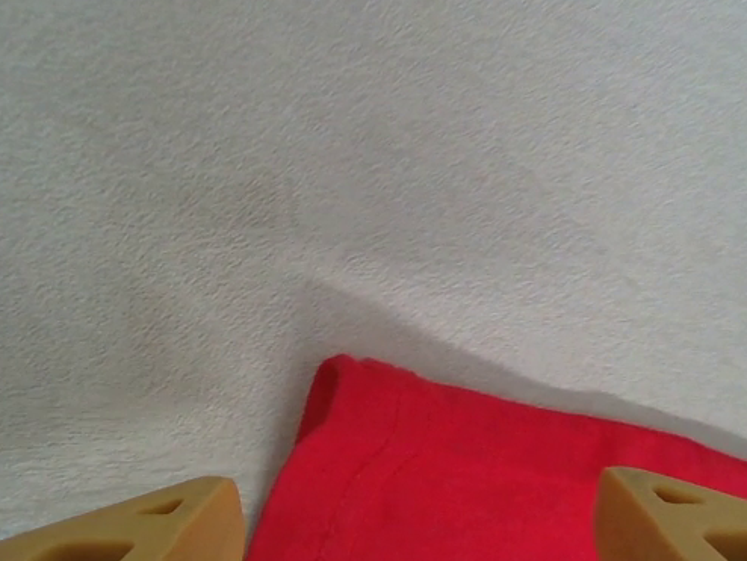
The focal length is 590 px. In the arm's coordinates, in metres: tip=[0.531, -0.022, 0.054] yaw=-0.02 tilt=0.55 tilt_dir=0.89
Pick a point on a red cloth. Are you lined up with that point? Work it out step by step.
Red cloth: at (425, 523)
Going straight down, the gripper lands at: (365, 446)
Error right in the picture ~ 0.014 m
Error up in the picture ~ -0.019 m
Picture right, in the arm's axes = (cos(yaw), sin(yaw)) = (cos(-0.02), sin(-0.02)) = (1.000, -0.020)
Picture up, in the arm's axes = (-sin(yaw), cos(yaw)) = (0.020, 1.000)
Move = error right * picture right + error up * picture up = 0.014 * (1.000, -0.020) + (-0.019) * (0.020, 1.000) = (0.014, -0.019) m
Target = tip + move = (0.531, -0.022) + (0.014, -0.019) = (0.545, -0.041) m
Distance to move = sqrt(0.014**2 + (-0.019)**2) = 0.024 m
Lined up (within 0.02 m)? 0.024 >= 0.02, so no
